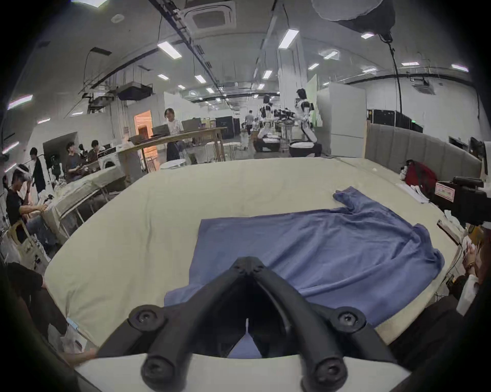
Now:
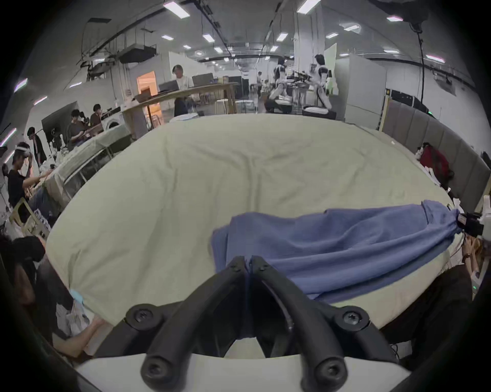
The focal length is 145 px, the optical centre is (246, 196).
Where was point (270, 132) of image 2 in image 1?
[244, 183]
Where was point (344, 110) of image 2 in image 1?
[329, 140]
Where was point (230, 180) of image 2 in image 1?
[193, 244]
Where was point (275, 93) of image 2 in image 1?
[263, 132]
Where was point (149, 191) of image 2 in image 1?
[130, 248]
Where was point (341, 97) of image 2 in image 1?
[325, 128]
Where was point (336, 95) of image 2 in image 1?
[320, 126]
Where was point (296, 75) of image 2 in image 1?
[281, 112]
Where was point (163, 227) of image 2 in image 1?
[136, 283]
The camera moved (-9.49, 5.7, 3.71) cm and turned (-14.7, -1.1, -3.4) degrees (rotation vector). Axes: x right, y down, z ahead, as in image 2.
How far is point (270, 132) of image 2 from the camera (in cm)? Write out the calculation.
In image 1: (244, 183)
Lens distortion: too large to triangulate
Depth by eye ≈ 58.7 cm
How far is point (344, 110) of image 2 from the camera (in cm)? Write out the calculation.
In image 1: (329, 140)
Lens distortion: too large to triangulate
Depth by eye ≈ 233.2 cm
